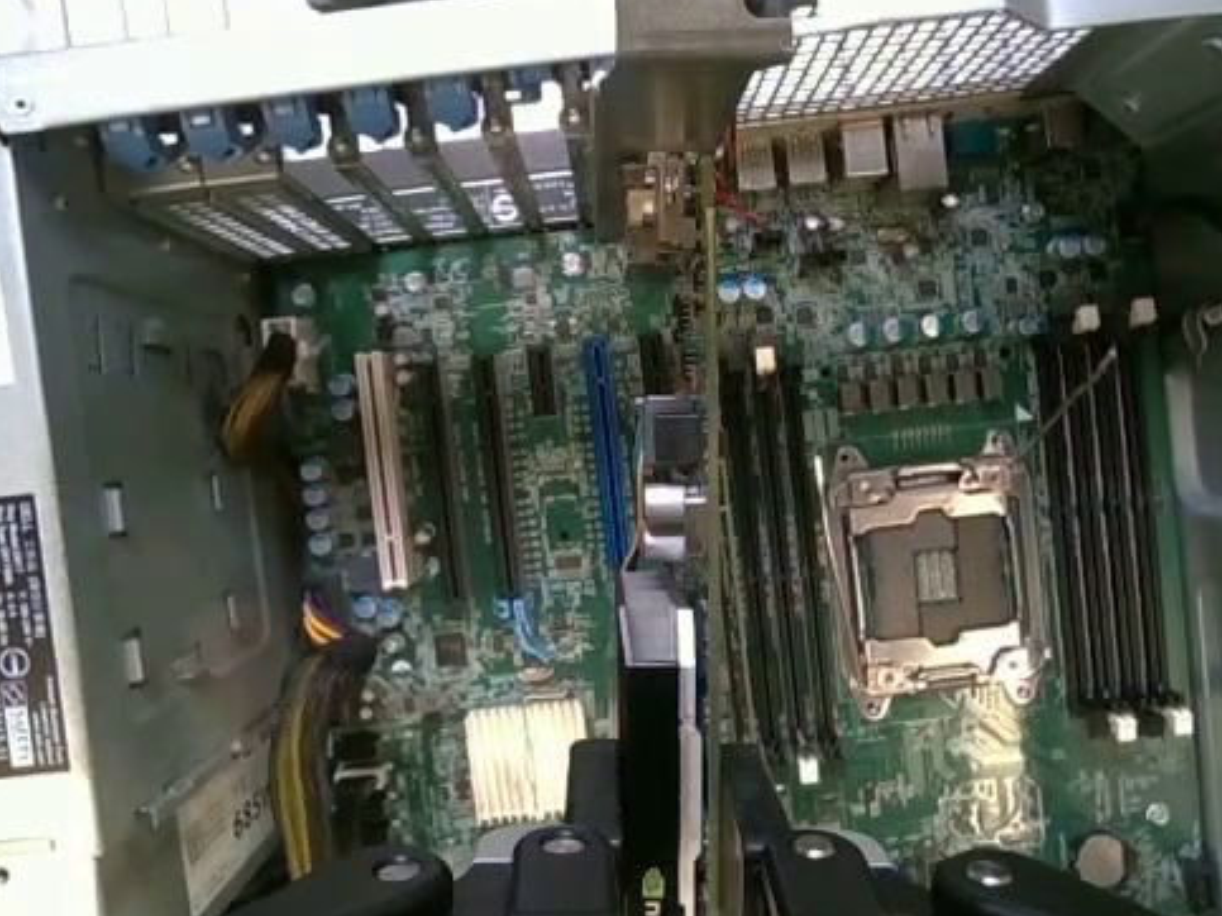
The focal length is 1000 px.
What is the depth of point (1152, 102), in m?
0.29
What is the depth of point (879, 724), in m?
0.37
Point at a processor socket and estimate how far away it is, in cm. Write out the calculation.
Position in the image: (934, 542)
Edge pixels: (925, 466), (947, 687)
Span in the image = sqrt((947 - 925)^2 + (687 - 466)^2) = 222 px
Physical span ≈ 8.2 cm
Distance = focal length * physical span / span in the image = 1000 * 8.2 / 222 = 36.9 cm
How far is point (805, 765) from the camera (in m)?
0.36
